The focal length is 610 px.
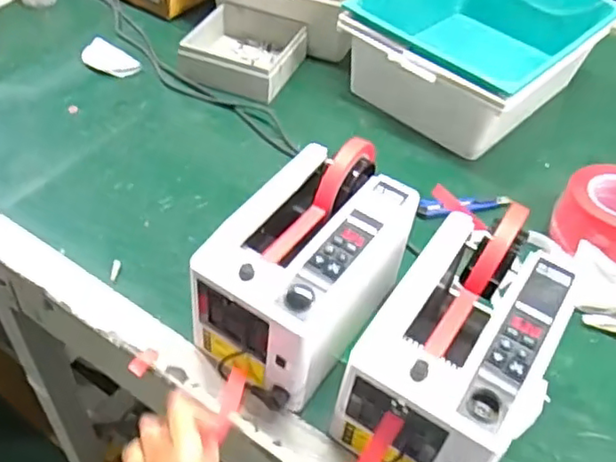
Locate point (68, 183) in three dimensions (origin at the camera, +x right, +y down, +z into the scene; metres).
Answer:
(-0.317, -0.063, 0.789)

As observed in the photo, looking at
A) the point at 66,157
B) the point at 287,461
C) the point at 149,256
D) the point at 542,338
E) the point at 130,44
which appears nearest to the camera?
the point at 542,338

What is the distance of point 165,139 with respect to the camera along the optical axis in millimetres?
880

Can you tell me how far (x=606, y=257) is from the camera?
71.7 centimetres

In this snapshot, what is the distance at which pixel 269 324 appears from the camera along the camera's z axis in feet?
1.748

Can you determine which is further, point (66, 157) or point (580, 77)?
point (580, 77)

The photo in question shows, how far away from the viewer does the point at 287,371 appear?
55.5cm

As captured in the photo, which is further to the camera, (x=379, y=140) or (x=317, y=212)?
(x=379, y=140)

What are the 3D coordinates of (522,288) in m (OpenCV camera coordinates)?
(0.188, 0.050, 0.550)

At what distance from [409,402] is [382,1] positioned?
0.655 m

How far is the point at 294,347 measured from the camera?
536 millimetres

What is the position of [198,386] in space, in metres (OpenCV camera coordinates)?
(-0.109, 0.155, 0.602)

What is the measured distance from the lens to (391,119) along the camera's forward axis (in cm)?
92.9

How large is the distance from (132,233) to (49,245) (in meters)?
0.098

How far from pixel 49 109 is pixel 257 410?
575 mm

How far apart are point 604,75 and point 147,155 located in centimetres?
77.7

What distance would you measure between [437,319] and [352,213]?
0.132 meters

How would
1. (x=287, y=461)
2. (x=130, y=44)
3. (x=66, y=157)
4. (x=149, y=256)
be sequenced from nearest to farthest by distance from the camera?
(x=287, y=461) < (x=149, y=256) < (x=66, y=157) < (x=130, y=44)

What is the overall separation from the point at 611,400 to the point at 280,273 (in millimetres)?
375

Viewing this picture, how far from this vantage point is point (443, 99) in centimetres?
82.8

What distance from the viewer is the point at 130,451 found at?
1.656 feet

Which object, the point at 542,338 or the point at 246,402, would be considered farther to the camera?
the point at 246,402

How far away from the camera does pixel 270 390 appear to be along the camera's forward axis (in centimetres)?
58.7
